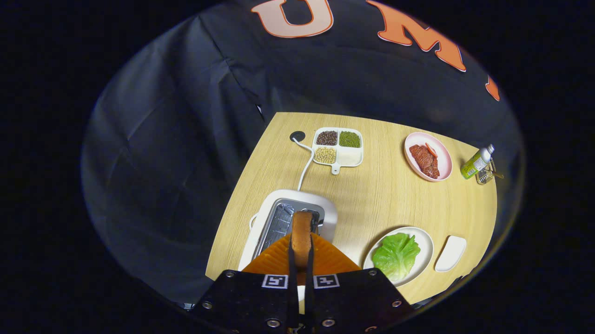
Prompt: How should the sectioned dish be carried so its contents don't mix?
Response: Keep it level and move slowly

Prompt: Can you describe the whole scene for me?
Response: A robot gripper reaches over a light wooden table with dark cloth behind it and large orange letters above. On the table are a white appliance with a metallic top and a cord, a sectioned dish of small grains, a bowl of reddish food, and a bowl of green leaves. A bottle with green contents and a small white rectangular object are on the right side.

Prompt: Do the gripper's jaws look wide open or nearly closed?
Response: Nearly closed

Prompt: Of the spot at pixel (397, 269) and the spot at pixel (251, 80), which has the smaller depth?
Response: the spot at pixel (397, 269)

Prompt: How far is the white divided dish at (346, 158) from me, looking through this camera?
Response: 43.4 cm

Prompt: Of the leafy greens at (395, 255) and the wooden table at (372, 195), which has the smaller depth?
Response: the leafy greens

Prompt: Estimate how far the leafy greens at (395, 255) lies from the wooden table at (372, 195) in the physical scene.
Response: 19.9 cm

